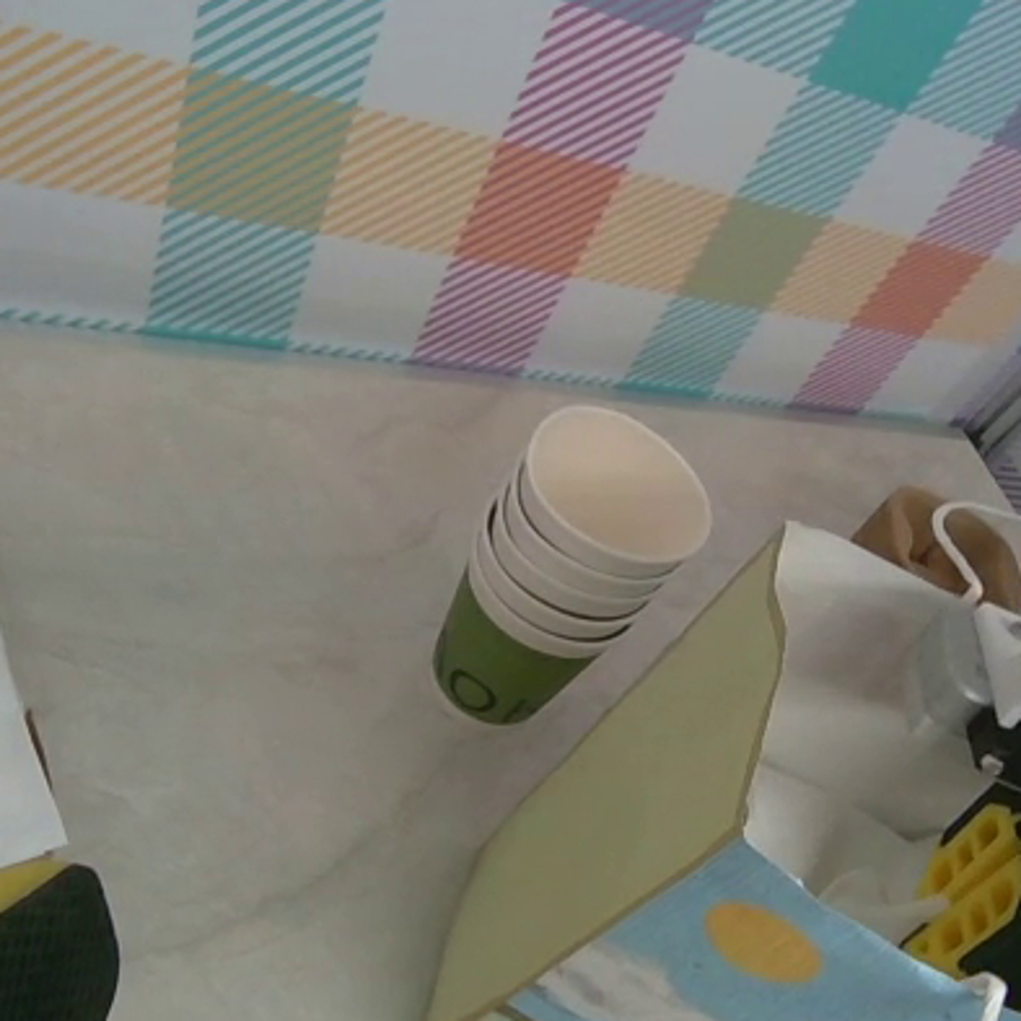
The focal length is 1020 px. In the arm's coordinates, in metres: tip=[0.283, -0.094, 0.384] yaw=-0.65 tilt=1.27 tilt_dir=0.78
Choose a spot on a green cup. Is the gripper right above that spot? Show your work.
Green cup: at (501, 667)
Going straight down, the gripper lands: below the picture
Error right in the picture ≈ 0.089 m
Error up in the picture ≈ 0.253 m
Picture right, in the arm's axes = (cos(yaw), sin(yaw)) = (cos(-0.65), sin(-0.65)) = (0.796, -0.605)
Picture up, in the arm's axes = (-sin(yaw), cos(yaw)) = (0.605, 0.796)
Move = error right × picture right + error up × picture up = 0.089 × (0.796, -0.605) + 0.253 × (0.605, 0.796) = (0.224, 0.148) m
Goal = tip + move = (0.283, -0.094) + (0.224, 0.148) = (0.507, 0.054) m
Length of the move = √(0.224² + 0.148²) = 0.268 m
Lined up (within 0.02 m)? 0.268 ≥ 0.02, so no
